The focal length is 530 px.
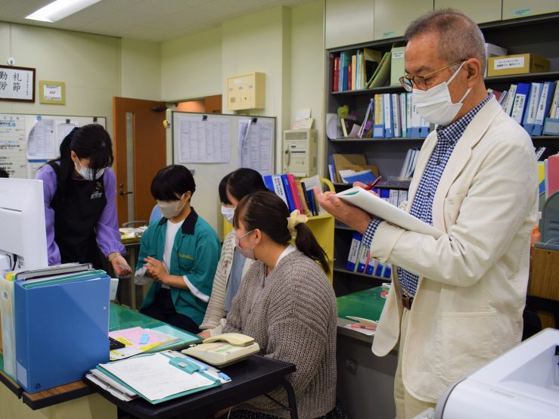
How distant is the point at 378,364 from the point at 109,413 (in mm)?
1039

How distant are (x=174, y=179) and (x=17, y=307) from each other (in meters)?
1.42

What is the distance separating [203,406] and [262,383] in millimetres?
207

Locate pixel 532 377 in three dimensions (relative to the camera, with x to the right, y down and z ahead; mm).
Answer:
(426, 283, 886)

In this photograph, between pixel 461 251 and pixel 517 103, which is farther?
pixel 517 103

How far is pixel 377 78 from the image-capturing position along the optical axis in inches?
160

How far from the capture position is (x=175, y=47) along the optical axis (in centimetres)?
652

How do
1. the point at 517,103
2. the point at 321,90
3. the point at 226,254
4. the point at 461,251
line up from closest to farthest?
the point at 461,251
the point at 226,254
the point at 517,103
the point at 321,90

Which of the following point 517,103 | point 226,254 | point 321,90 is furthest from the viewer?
point 321,90

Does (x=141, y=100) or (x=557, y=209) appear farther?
(x=141, y=100)

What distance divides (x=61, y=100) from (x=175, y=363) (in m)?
5.29

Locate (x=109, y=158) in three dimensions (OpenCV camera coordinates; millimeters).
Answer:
(-834, -250, 2597)

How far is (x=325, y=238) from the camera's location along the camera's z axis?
3.68 m

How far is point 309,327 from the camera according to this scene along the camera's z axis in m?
1.72

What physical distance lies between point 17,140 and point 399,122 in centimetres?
410

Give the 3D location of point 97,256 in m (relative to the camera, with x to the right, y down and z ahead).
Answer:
(-0.98, 0.25, 2.86)

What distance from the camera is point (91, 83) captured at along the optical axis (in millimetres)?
6233

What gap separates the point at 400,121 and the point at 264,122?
1335mm

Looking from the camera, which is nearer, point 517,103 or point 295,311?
point 295,311

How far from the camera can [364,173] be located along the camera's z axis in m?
4.31

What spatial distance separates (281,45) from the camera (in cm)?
495

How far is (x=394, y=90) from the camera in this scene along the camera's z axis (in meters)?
4.06

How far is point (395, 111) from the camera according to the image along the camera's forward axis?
3.96 meters
